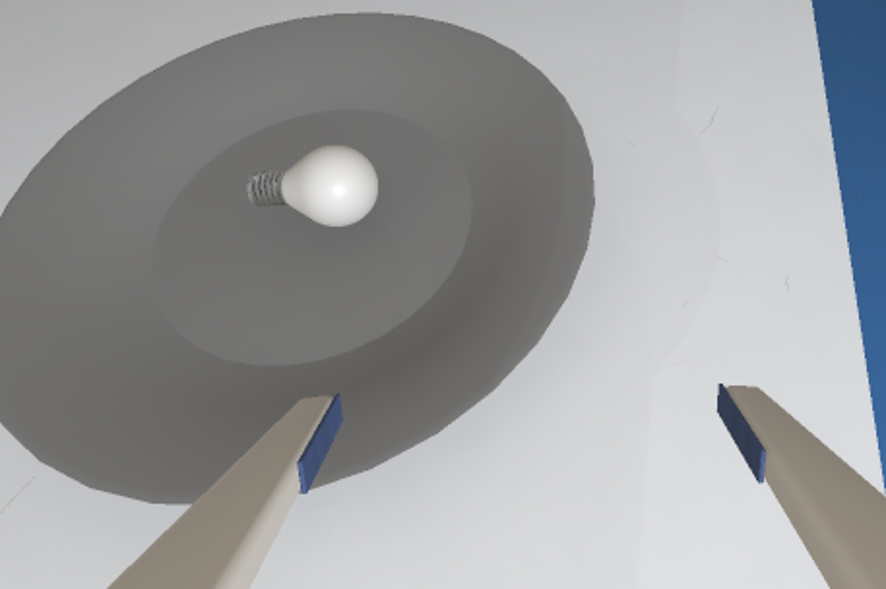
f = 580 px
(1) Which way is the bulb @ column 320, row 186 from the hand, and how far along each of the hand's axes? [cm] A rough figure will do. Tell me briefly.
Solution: Looks like 7cm to the left, 2cm up and 11cm forward.
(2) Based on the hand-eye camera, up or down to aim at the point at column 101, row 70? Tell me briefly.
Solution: Up in the wrist-cam view.
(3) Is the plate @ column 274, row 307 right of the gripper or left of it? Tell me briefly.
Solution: Left, that's it.
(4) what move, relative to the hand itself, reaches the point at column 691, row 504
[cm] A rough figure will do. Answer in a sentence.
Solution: Shift 5cm to the right, 6cm down and 4cm forward.
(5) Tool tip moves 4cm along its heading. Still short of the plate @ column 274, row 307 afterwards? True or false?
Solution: True.
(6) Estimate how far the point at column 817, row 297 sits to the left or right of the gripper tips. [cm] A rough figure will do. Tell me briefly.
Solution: From here, 11cm to the right.
